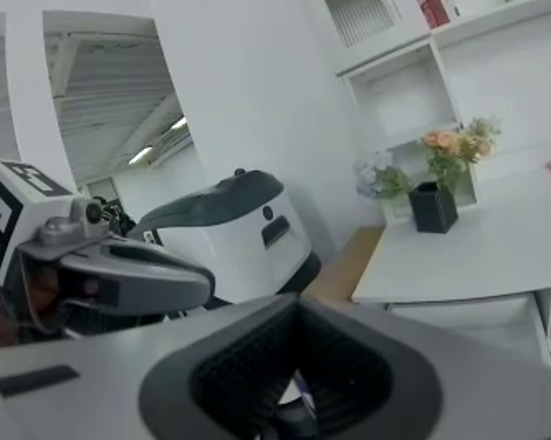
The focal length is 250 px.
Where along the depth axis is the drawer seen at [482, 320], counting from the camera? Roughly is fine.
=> 461 millimetres.
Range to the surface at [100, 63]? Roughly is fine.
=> 1810 millimetres.
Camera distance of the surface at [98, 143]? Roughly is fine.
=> 3714 millimetres.
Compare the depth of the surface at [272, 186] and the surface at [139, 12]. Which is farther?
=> The surface at [139, 12].
